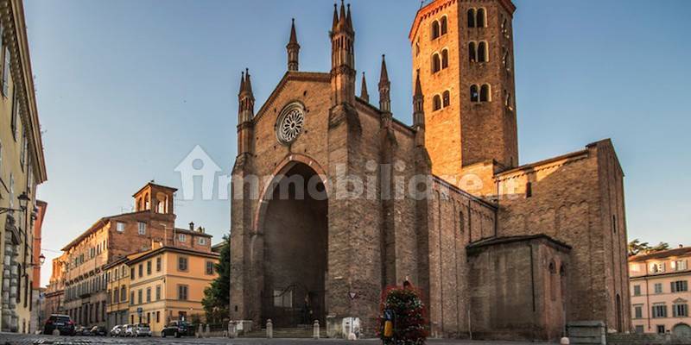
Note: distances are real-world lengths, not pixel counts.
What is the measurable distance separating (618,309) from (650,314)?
25.5 meters

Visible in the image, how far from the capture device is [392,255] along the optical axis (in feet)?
99.1

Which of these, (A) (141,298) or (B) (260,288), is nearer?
(B) (260,288)

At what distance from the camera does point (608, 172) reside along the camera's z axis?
1486 inches

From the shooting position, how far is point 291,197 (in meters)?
36.9

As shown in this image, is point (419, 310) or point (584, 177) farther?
point (584, 177)

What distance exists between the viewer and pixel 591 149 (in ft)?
122

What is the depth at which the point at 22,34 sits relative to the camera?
18.4 metres

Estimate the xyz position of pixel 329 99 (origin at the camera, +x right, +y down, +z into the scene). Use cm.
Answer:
(-82, -375, 3212)

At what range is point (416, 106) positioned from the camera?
35.5m

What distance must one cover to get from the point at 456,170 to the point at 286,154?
13794mm

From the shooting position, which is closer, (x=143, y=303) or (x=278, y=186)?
(x=278, y=186)

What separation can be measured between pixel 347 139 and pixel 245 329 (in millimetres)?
11837

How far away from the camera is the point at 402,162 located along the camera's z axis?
32.3 meters

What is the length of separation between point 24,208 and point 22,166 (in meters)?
5.32

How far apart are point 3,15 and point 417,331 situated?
41.8 ft

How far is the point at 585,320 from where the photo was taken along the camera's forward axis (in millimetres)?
34656

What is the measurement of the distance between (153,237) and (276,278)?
28247 millimetres

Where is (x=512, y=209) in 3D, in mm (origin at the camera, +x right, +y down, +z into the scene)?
(10833, 2379, 40531)

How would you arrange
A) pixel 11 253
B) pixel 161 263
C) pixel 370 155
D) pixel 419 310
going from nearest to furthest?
1. pixel 419 310
2. pixel 11 253
3. pixel 370 155
4. pixel 161 263

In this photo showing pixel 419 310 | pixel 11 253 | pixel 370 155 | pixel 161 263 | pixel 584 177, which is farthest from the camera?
pixel 161 263

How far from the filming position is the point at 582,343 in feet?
104

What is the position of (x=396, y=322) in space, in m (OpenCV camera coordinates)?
(1.14, 3.33, 13.90)
